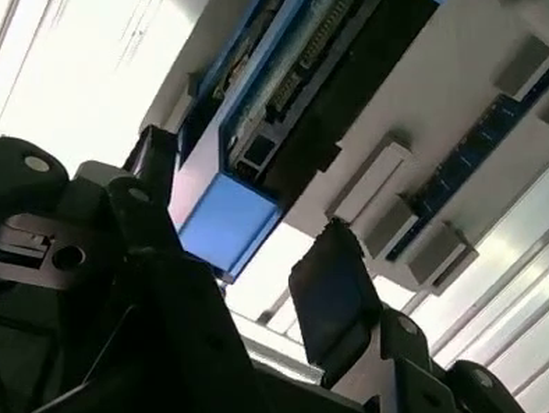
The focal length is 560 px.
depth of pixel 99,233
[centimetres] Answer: 10.1 cm
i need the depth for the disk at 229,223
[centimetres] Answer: 15.8 cm
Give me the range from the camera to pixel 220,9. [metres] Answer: 0.283 m
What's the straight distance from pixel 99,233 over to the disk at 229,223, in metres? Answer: 0.060 m
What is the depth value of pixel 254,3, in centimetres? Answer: 26.2 cm
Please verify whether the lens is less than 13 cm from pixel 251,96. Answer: no
